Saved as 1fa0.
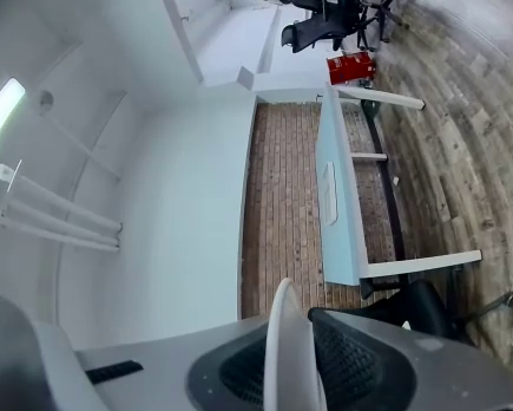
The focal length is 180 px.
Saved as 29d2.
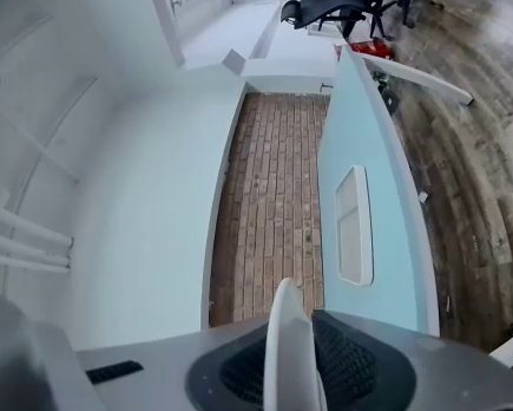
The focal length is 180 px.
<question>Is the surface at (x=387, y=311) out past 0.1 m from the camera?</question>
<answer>Yes.</answer>
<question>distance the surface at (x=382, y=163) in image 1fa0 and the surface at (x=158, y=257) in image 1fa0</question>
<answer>Approximately 2.42 m.</answer>
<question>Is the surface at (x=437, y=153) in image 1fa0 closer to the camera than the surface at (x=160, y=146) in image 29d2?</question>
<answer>Yes.</answer>
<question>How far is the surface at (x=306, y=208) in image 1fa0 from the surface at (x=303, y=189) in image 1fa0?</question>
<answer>Approximately 0.20 m.</answer>
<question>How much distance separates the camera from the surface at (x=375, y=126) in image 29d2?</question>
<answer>Approximately 0.36 m.</answer>
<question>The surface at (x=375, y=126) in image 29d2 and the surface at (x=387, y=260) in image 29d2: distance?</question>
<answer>Approximately 0.32 m.</answer>
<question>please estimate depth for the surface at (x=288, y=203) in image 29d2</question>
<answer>Approximately 1.21 m.</answer>
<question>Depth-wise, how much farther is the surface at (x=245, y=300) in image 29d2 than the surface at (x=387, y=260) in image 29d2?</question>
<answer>Approximately 0.72 m.</answer>
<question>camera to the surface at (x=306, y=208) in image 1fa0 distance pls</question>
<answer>Approximately 1.59 m.</answer>
